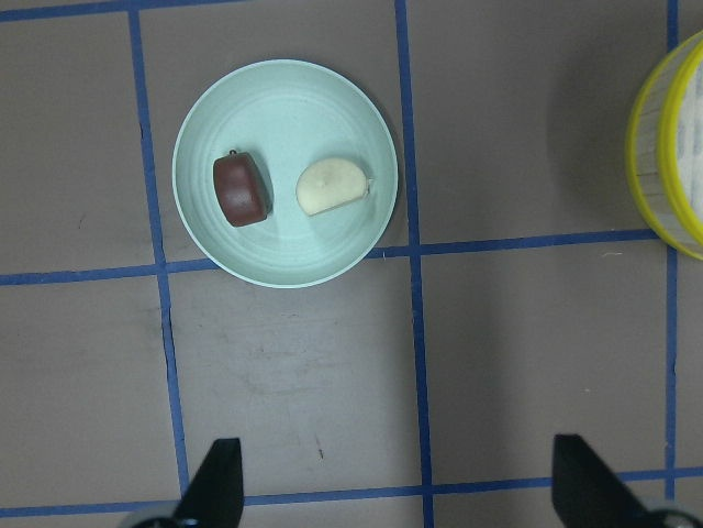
[INFO] the green plate - width: 20 centimetres
